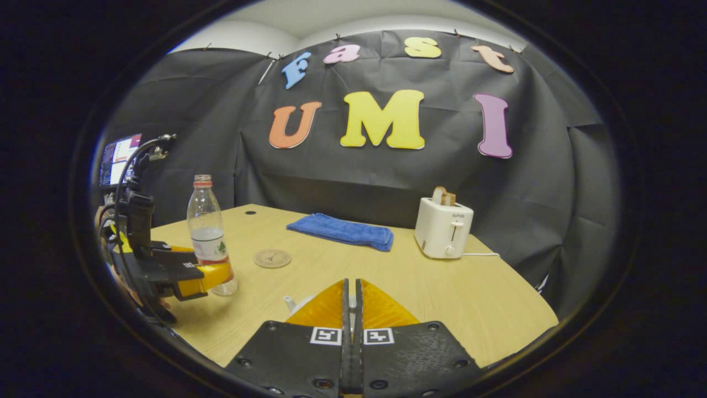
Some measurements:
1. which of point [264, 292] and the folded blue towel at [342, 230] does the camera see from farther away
folded blue towel at [342, 230]
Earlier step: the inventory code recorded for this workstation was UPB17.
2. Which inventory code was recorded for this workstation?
UPB17
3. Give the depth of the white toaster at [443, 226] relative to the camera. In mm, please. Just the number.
422
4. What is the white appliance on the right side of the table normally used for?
It is normally used for toasting slices of bread.
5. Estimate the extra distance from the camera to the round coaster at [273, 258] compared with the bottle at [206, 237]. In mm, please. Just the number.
193
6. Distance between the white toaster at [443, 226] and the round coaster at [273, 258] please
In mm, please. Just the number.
443
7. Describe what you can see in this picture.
A wide-angle view shows my gripper over a wooden table with a plastic bottle, a round coaster, a folded blue cloth and a white toaster, with another gripper at the left and colourful letters spelling 'Fast UMI' on a black backdrop.
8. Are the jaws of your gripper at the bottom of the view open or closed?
My gripper's jaws are closed, or very nearly so.
